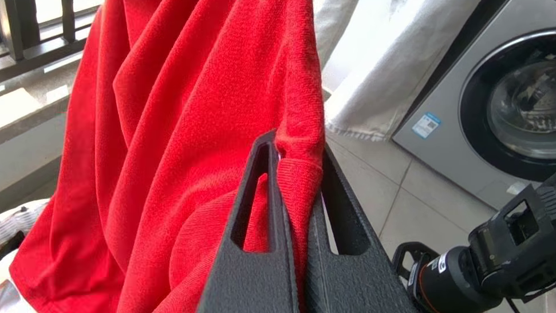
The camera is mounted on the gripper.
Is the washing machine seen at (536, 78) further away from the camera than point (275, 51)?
Yes

